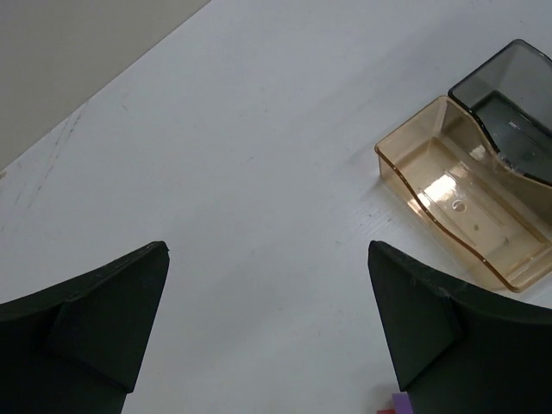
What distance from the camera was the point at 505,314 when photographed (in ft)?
0.217

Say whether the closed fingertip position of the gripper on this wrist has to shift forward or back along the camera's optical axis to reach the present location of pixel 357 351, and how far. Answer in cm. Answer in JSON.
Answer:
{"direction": "forward", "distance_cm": 16.4}

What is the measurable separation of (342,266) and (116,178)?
328 mm

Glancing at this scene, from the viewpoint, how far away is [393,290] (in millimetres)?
117

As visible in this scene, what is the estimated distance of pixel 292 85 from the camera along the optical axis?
42.3 centimetres

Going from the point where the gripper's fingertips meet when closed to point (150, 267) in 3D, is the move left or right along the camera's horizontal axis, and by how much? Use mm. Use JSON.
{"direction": "left", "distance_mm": 45}

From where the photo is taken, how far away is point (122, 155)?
471mm

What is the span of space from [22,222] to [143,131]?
0.742ft

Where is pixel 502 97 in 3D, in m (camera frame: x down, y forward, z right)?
(-0.117, 0.342, 0.230)

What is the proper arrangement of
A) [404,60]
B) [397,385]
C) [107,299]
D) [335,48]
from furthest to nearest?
[335,48], [404,60], [397,385], [107,299]

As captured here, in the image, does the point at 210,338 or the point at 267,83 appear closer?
the point at 210,338

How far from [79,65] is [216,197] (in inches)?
11.69

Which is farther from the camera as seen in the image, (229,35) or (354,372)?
(229,35)

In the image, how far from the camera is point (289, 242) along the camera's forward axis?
36.4 centimetres

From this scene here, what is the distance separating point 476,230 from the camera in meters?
0.315

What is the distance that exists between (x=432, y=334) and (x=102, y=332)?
93 millimetres

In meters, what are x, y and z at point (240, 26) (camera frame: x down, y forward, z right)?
(-0.266, 0.480, -0.055)

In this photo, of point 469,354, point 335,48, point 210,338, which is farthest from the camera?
point 335,48

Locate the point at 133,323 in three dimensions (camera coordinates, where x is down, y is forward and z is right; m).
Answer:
(0.039, 0.118, -0.051)

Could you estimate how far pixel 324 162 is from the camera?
0.379 m

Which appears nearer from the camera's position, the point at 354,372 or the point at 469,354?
the point at 469,354

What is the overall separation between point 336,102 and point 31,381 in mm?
386

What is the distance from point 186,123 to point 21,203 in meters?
0.287

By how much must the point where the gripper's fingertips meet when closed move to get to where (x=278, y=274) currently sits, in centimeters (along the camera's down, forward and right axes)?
(5.0, 20.7, 0.6)

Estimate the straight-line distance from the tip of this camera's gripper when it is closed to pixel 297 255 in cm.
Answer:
21.1

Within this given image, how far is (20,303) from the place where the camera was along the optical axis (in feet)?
0.274

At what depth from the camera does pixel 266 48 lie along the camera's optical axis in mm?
453
